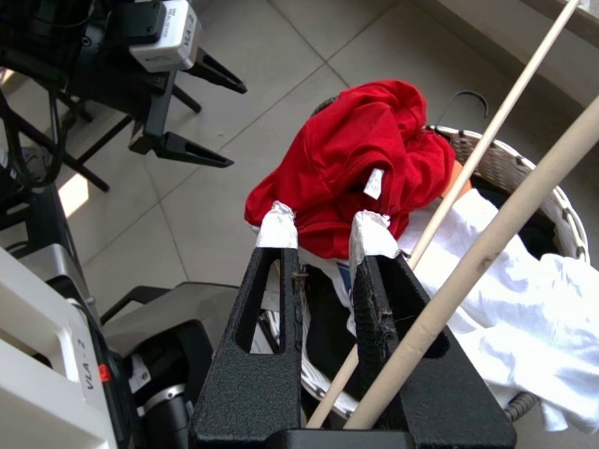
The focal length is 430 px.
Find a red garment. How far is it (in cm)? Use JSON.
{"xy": [363, 134], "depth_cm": 45.4}
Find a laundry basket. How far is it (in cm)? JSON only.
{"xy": [505, 168], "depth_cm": 49.1}
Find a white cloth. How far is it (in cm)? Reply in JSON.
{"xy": [540, 330], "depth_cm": 37.7}
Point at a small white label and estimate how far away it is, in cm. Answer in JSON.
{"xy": [375, 181], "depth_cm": 42.0}
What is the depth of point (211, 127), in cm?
127.0
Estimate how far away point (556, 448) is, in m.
0.641
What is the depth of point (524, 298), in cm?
39.4
